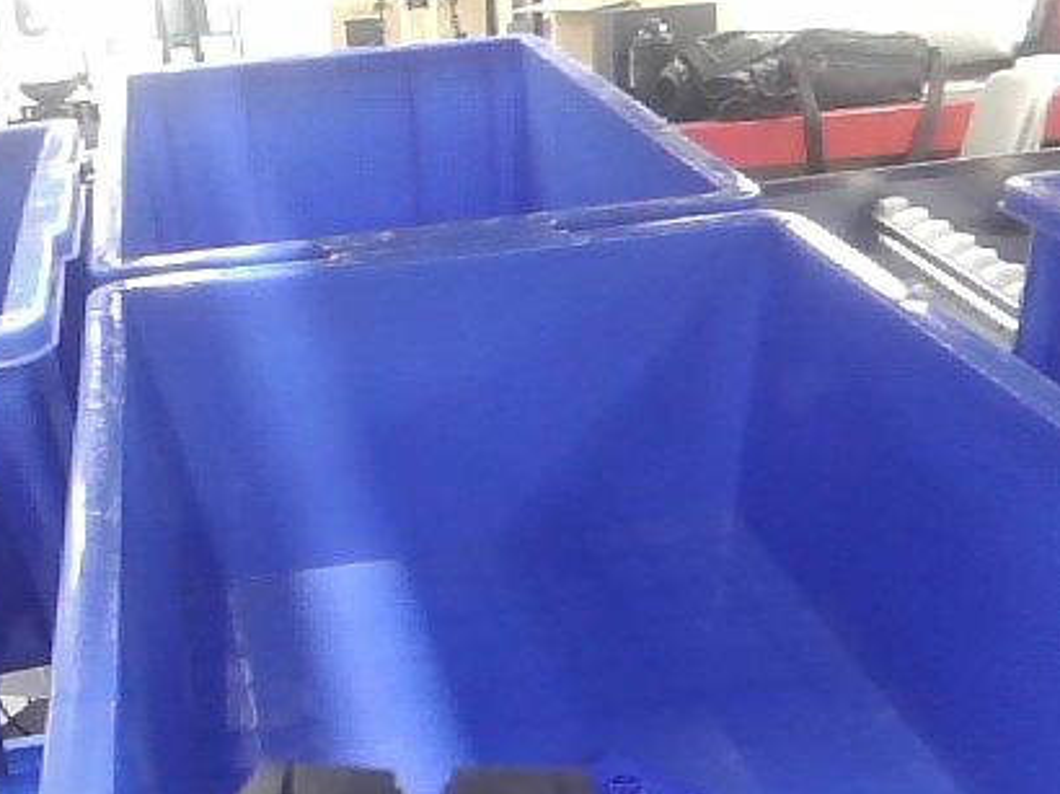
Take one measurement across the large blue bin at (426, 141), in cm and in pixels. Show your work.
Physical size ~ 35.5 cm
Edge pixels: (96, 181), (653, 115)
Size in the image = sqrt((653 - 96)**2 + (181 - 115)**2) = 561 px
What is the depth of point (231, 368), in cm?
63.0
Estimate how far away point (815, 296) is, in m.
0.597
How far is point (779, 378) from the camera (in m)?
0.642
